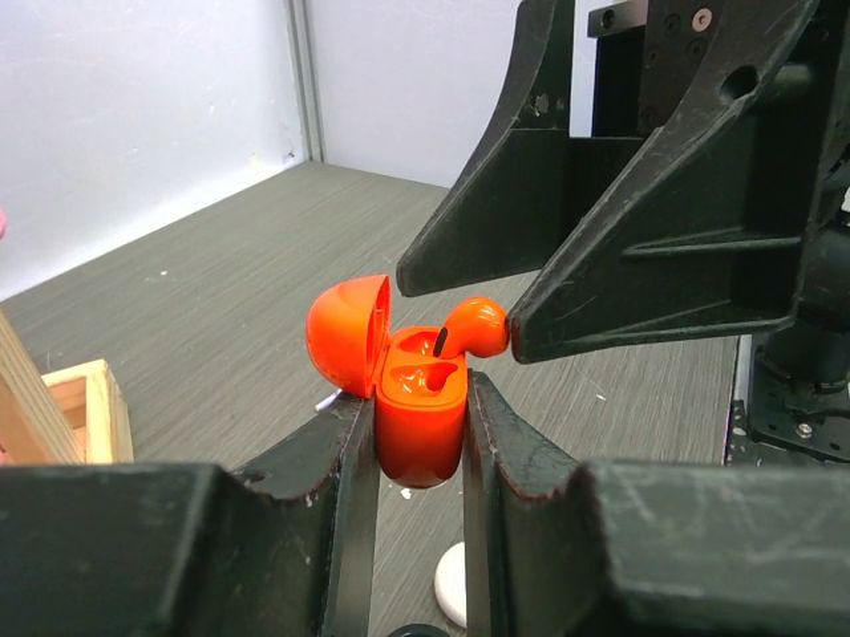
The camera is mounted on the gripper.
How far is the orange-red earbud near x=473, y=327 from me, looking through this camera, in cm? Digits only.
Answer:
12.6
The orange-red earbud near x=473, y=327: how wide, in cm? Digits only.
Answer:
1.6
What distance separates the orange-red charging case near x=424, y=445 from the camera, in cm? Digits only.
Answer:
10.9
